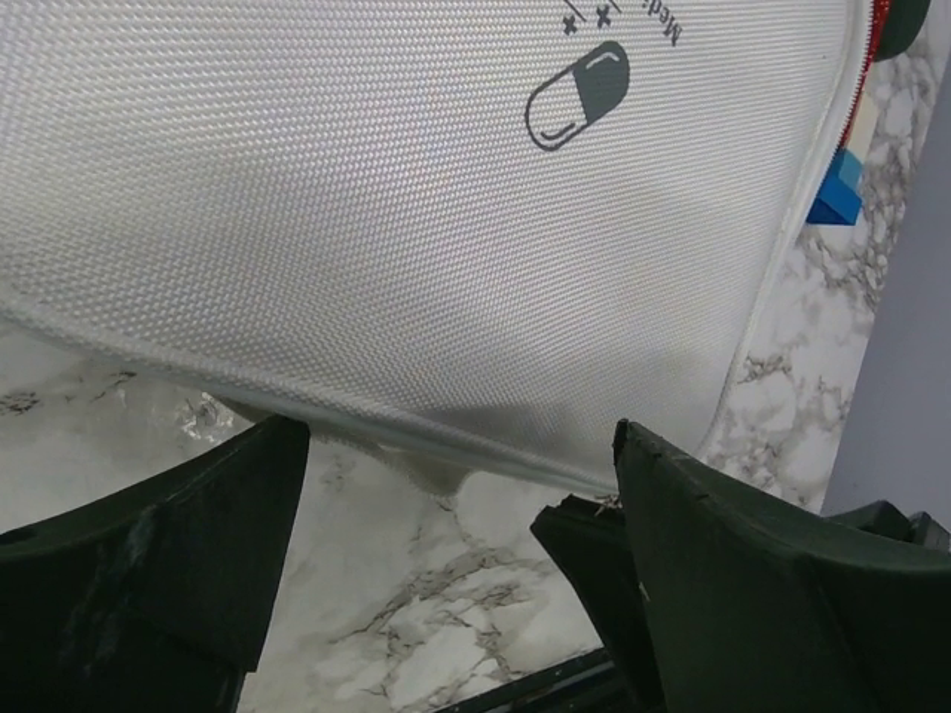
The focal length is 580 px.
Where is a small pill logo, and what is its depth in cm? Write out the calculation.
Pixel: (589, 88)
Opposite edges: (562, 72), (596, 120)
Apparent size = √((596 − 562)² + (120 − 72)²) = 59 px
True size ≈ 1.6 cm
Distance from the camera = focal length × true size ÷ apparent size = 580 × 1.6 ÷ 59 = 15.7 cm
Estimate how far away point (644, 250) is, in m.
0.183
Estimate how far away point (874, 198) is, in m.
0.497
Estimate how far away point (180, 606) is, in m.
0.088
